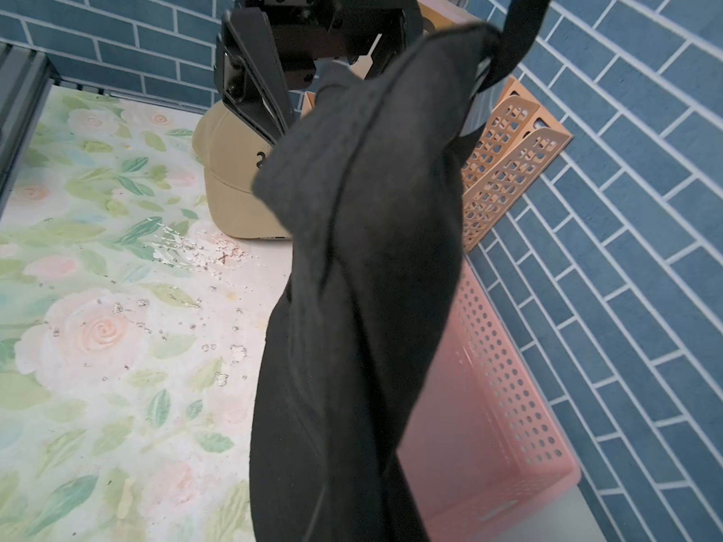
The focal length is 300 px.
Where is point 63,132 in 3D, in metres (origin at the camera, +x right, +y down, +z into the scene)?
(-0.460, -0.199, 0.469)

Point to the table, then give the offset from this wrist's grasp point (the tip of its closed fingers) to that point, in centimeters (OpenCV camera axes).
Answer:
(83, 328), offset (-30.6, 0.5, 23.5)

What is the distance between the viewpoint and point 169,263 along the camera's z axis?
41.1 cm

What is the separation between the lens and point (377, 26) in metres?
0.193

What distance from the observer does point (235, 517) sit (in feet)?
0.938

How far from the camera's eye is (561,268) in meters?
0.509

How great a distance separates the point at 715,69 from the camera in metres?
0.353

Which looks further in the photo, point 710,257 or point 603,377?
point 603,377

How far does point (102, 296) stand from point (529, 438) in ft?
1.914

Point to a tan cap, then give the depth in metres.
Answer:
[234,188], 0.492 metres

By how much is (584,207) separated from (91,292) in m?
0.682

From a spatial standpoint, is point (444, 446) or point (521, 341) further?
point (521, 341)

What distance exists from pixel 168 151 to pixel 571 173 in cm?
66.8

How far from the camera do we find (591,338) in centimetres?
47.1

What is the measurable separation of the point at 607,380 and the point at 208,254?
612mm

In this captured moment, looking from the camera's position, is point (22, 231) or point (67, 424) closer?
point (67, 424)

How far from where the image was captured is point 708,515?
35.4 centimetres

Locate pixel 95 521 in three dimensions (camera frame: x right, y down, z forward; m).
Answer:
(-0.228, 0.200, 0.250)

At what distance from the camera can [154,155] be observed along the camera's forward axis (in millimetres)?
510
